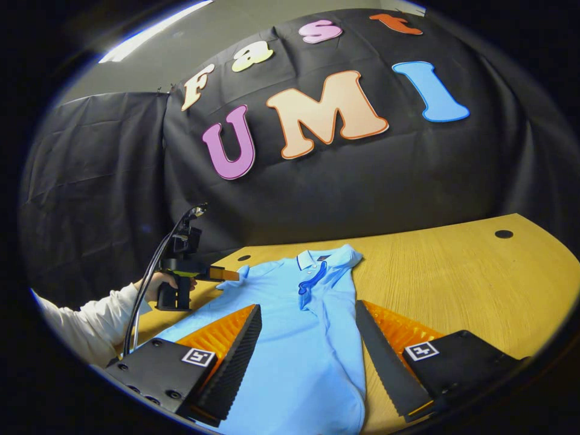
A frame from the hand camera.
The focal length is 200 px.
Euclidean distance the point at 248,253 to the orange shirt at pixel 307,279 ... can't see any orange shirt
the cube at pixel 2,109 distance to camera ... no cube in view
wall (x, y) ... 373,174
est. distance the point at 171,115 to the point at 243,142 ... 67.9 cm
